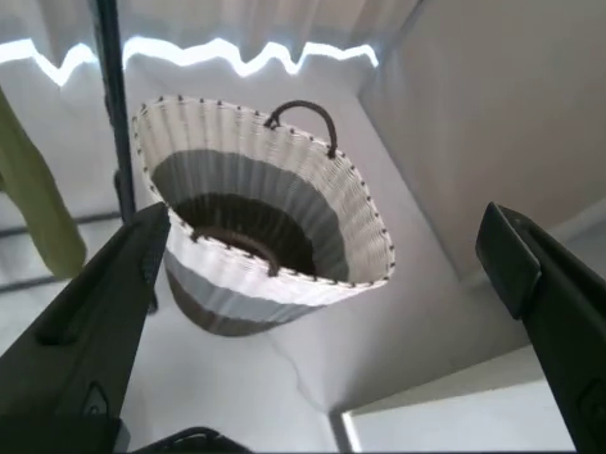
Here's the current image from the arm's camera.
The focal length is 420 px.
Depth to the spot at 99,169, please. I need it in millimeters.
=> 1159
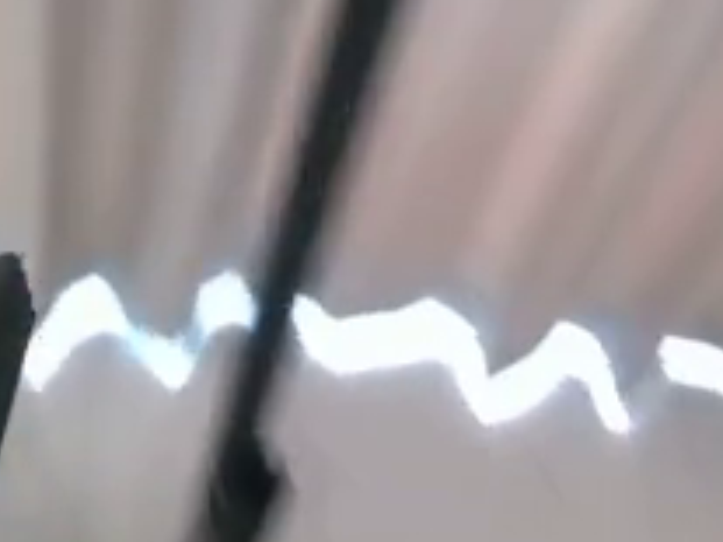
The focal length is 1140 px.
Depth to the spot at 78,180, please. I need it in millimeters.
=> 1305
